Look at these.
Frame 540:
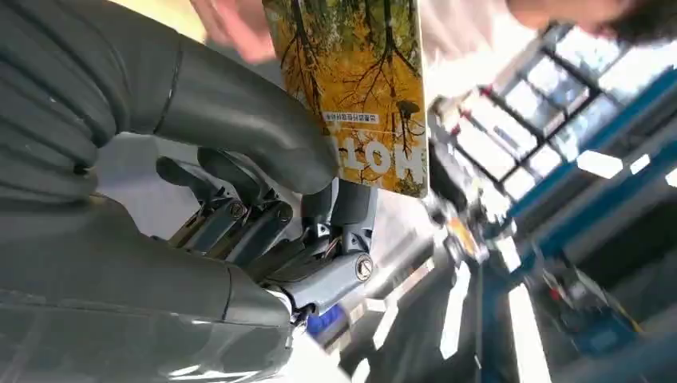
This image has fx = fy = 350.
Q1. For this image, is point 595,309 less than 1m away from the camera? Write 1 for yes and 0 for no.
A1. 0

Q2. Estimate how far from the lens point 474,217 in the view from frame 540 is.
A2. Approx. 1.87m.

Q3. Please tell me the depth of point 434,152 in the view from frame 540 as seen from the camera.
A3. Approx. 1.93m.

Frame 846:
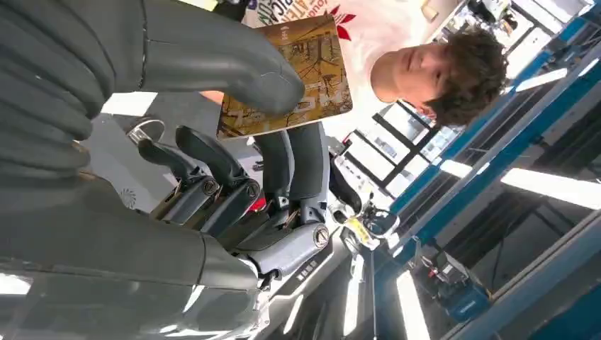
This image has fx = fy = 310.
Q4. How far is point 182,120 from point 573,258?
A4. Approx. 2.92m.

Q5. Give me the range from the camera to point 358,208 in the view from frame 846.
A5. Approx. 1.99m.

